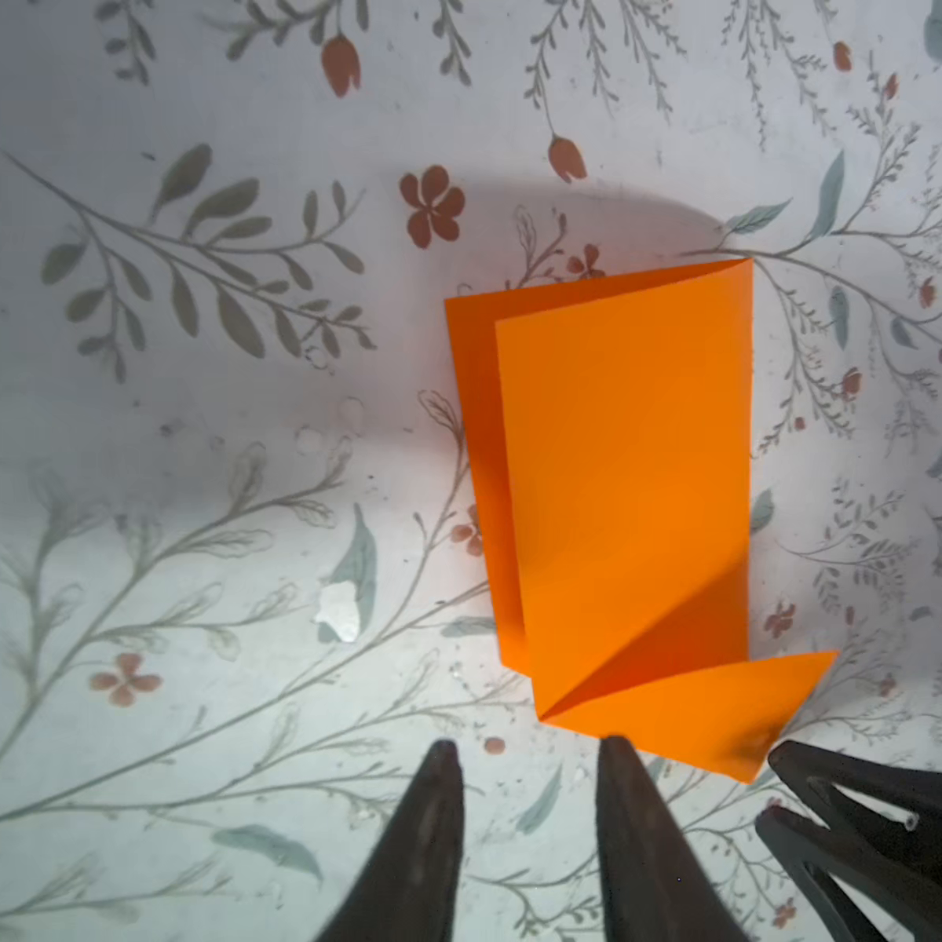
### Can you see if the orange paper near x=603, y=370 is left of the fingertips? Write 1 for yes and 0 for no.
0

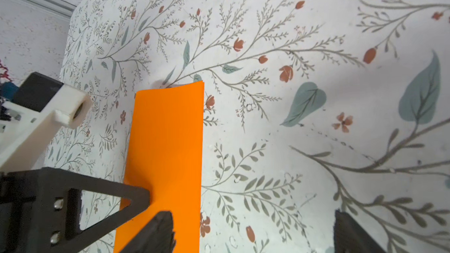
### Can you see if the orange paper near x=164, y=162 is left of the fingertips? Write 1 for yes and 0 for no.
1

